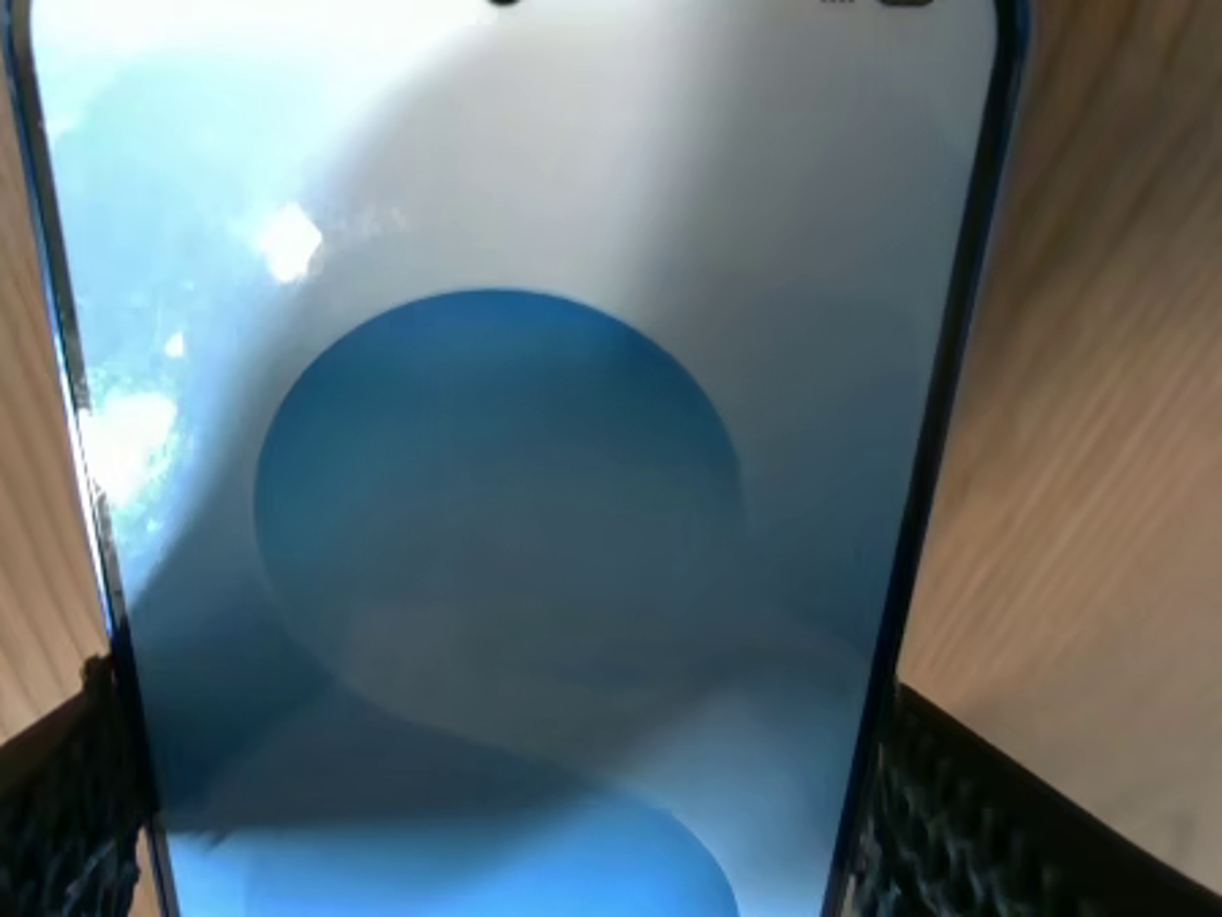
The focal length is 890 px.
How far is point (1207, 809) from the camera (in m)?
0.360
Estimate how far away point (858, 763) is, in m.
0.090
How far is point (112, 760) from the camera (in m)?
0.087
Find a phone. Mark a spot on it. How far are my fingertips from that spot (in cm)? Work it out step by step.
Where the fingertips would meet: pixel (496, 741), depth ≈ 9.5 cm
Phone: pixel (513, 208), depth ≈ 7.4 cm
Ahead = object depth − fingertip depth = 7.4 − 9.5 = -2.1 cm
Right of the fingertips ≈ 0.2 cm
Down from the fingertips ≈ -5.2 cm
Total distance = √(ahead² + right² + down²) = √((-2.1)² + 0.2² + (-5.2)²) = 5.6 cm
